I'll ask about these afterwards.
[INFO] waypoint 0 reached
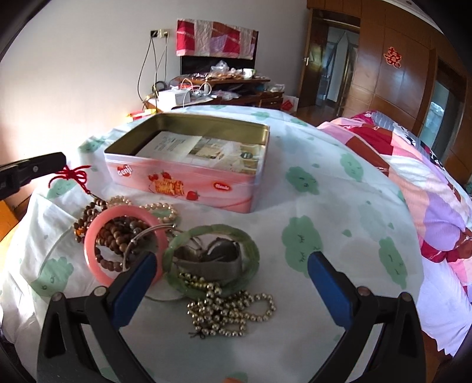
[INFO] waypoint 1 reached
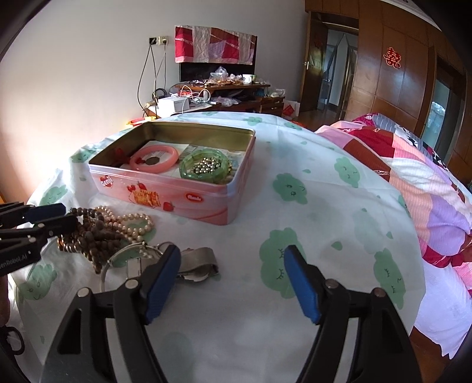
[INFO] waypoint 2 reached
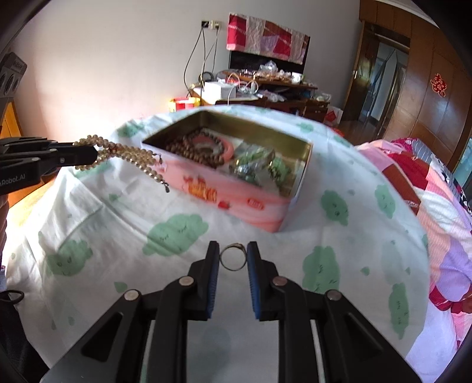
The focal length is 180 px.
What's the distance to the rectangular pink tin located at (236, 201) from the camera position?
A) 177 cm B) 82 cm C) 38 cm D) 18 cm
D

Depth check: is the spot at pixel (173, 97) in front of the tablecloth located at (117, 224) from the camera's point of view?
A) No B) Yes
A

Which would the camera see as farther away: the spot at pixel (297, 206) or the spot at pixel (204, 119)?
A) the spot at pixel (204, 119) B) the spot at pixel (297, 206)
A

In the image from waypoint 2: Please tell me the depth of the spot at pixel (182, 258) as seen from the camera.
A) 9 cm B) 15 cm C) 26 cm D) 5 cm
B

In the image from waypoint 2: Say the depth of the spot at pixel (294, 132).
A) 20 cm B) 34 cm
B

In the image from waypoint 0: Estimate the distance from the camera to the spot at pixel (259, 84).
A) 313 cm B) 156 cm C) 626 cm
B

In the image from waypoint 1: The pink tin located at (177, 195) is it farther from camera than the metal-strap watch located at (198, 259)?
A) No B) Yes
B

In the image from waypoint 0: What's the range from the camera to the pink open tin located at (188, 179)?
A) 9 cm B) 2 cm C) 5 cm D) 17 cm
D

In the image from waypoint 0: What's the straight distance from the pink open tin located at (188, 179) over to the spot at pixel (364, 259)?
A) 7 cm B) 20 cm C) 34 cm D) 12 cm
B

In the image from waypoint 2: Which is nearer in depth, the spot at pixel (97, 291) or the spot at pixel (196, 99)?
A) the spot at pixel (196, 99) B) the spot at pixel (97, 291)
B

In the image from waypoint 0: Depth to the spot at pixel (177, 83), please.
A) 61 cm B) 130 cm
B

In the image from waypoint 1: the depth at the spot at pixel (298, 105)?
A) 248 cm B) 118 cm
A

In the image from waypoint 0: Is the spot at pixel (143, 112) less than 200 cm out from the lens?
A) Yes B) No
A

